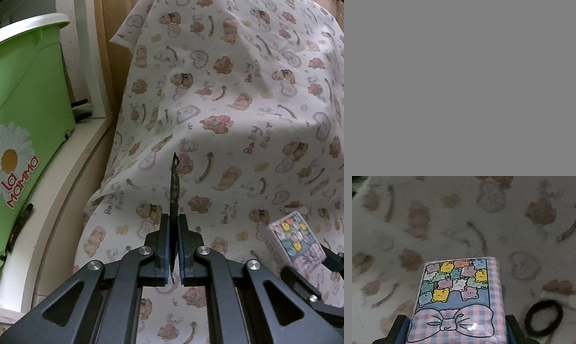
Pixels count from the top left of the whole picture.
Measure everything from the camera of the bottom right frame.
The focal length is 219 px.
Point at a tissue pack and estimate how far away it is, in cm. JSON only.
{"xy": [457, 308], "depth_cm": 11.2}
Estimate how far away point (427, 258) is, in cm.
24.6
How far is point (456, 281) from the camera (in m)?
0.129
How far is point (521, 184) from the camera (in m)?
0.148
